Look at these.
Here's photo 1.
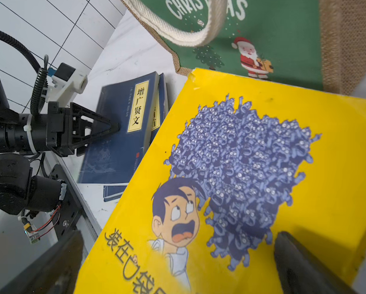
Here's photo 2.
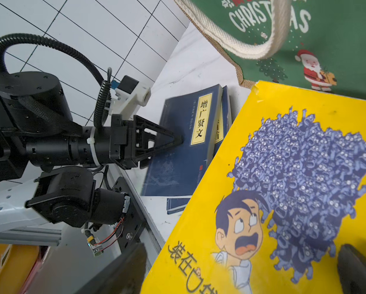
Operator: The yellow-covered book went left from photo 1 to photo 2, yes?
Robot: No
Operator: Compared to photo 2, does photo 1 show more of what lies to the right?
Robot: Yes
